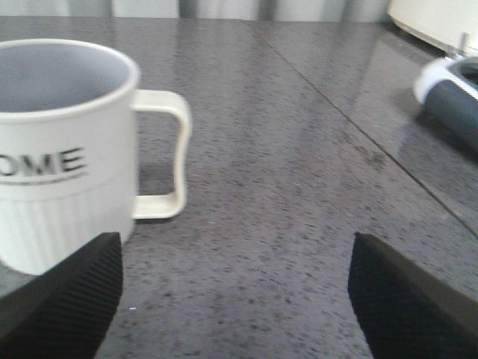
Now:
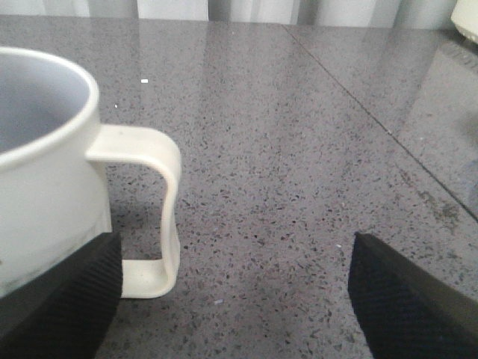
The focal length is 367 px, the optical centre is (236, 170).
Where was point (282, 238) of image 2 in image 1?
[255, 181]
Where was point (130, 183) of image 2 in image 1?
hidden
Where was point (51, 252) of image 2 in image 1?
[110, 171]
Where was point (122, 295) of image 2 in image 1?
[145, 217]
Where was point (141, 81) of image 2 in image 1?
hidden
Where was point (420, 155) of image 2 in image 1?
[359, 122]
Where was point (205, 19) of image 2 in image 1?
[176, 16]
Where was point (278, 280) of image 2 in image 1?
[255, 207]
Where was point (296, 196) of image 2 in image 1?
[264, 153]
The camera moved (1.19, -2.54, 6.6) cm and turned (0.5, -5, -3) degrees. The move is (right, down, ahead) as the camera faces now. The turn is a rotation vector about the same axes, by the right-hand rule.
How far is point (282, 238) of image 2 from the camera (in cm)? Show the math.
Same point in image 1: (255, 181)
Lens distortion: small
With the camera's turn undone = (255, 181) rotated by (-0.5, 5, 3) degrees = (287, 186)
Shift in y = 186 − 238 = -52 px
Pixels from centre = 186 − 170 = 16 px
Depth = (focal length × move down − pixels from centre × move ahead) ÷ shift = (367 × (-2.54) − 16 × 6.6) ÷ (-52) = (-932.18 − 105.6) ÷ (-52) = -1037.78 ÷ (-52) = 20.0 cm
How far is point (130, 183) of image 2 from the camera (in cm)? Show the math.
Same point in image 1: hidden, so can't triangulate
Estimated depth ≈ 22.8 cm
